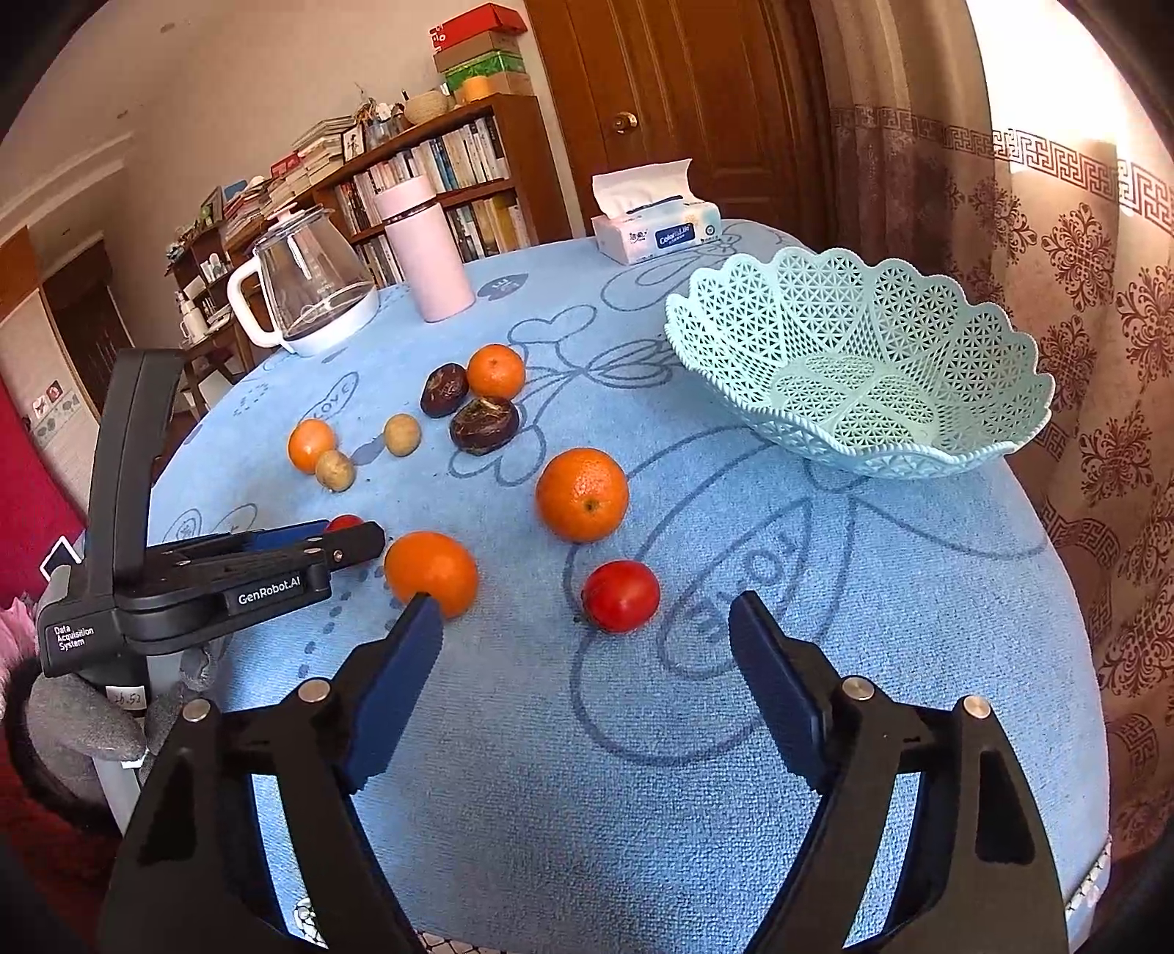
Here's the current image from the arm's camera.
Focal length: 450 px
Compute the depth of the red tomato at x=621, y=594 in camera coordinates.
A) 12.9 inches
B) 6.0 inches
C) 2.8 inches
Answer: B) 6.0 inches
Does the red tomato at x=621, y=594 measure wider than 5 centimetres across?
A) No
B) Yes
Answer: A) No
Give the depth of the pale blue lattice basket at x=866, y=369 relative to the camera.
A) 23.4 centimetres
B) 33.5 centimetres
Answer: A) 23.4 centimetres
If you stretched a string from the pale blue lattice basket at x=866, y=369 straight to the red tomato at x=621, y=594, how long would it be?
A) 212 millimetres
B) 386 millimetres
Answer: A) 212 millimetres
